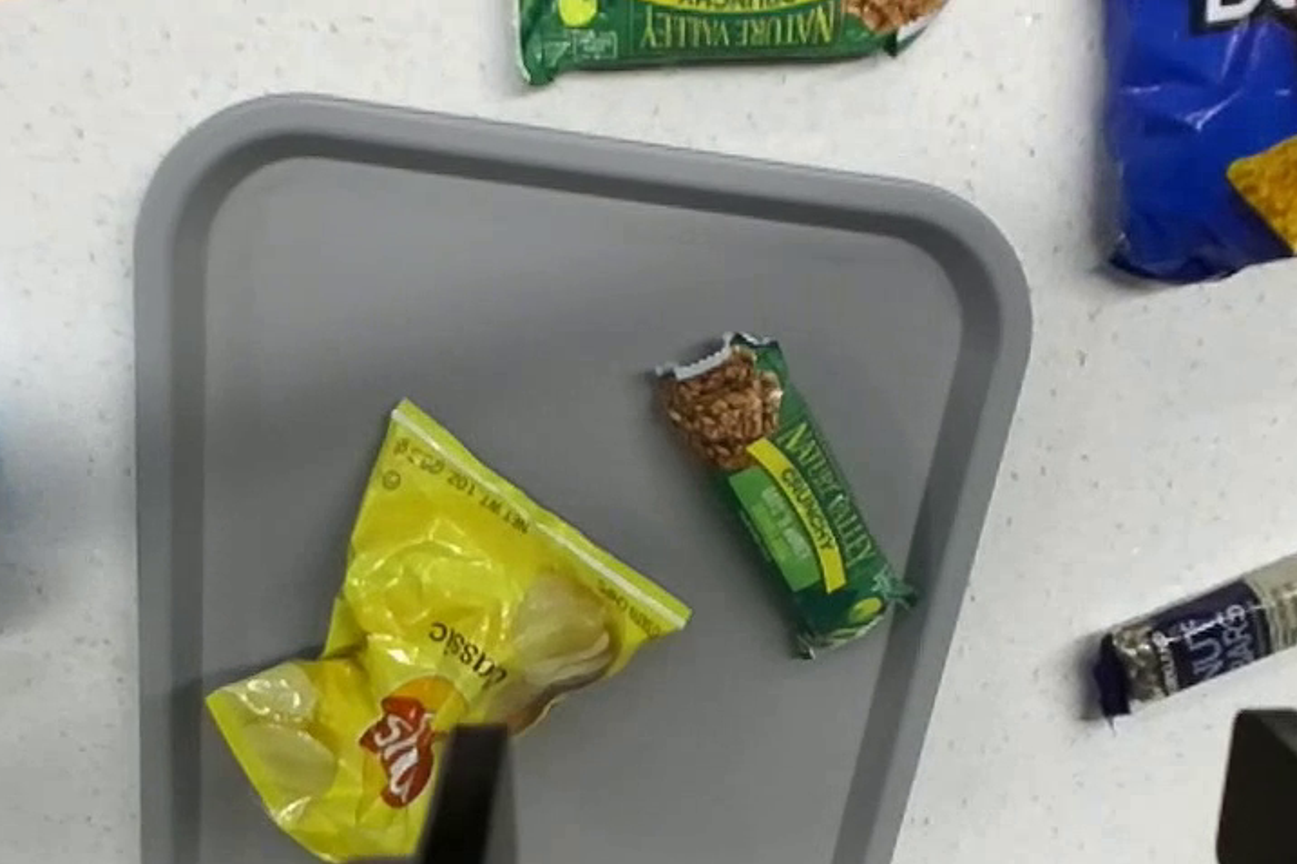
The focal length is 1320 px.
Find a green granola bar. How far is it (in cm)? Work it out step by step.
Pixel: (732, 403)
Edges: (736, 515), (833, 462)
Apparent span = √((833 - 736)² + (515 - 462)²) = 111 px
Actual span ≈ 3.9 cm
Distance = focal length × actual span / apparent span = 1320 × 3.9 / 111 = 46.4 cm
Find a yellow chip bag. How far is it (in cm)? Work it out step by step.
Pixel: (491, 611)
Edges: (299, 840), (545, 509)
Apparent span = √((545 - 299)² + (840 - 509)²) = 412 px
Actual span ≈ 14.7 cm
Distance = focal length × actual span / apparent span = 1320 × 14.7 / 412 = 47.1 cm
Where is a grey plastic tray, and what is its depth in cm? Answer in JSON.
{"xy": [475, 267], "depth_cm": 45.2}
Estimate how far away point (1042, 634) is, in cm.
53.6
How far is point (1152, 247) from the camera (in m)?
0.441
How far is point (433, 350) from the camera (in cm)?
46.3
